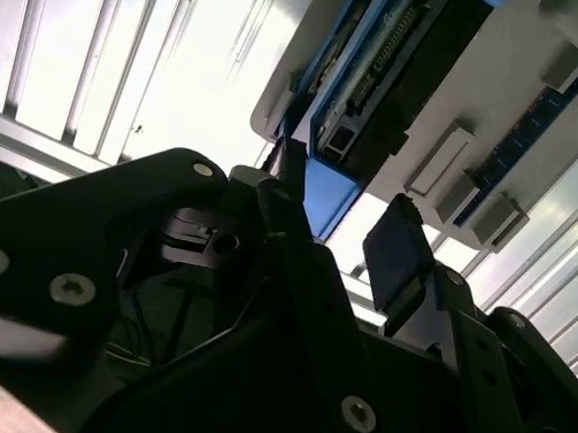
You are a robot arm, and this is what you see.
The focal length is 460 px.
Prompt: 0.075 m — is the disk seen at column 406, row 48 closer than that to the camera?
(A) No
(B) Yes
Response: A

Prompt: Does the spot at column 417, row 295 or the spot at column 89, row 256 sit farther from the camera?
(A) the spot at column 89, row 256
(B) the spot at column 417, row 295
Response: B

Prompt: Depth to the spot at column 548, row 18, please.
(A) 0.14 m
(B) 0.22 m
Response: A

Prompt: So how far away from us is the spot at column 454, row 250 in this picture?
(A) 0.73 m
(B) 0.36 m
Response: B

